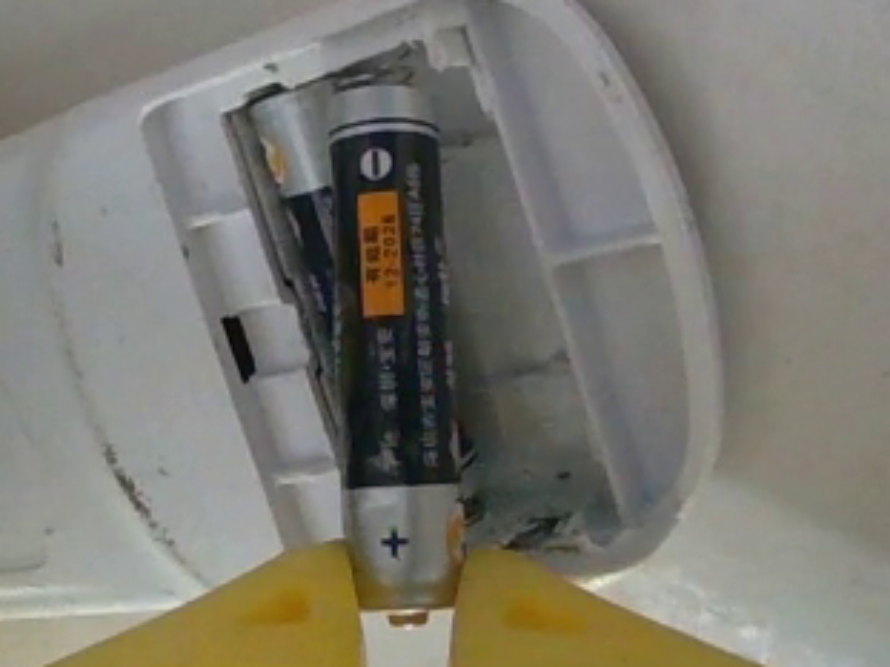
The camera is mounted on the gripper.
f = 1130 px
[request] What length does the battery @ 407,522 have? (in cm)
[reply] roughly 4.5 cm
